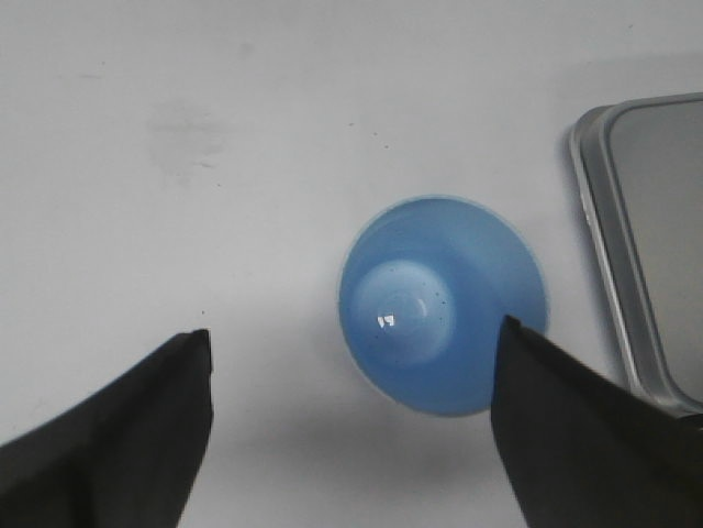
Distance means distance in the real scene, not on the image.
The distance of the spot at (168,308) from the spot at (177,77) is about 121 mm.
The nearer to the camera, of the spot at (182,279) and the spot at (588,454), is the spot at (588,454).
The z-distance from the camera to the spot at (177,77) is 285 mm.
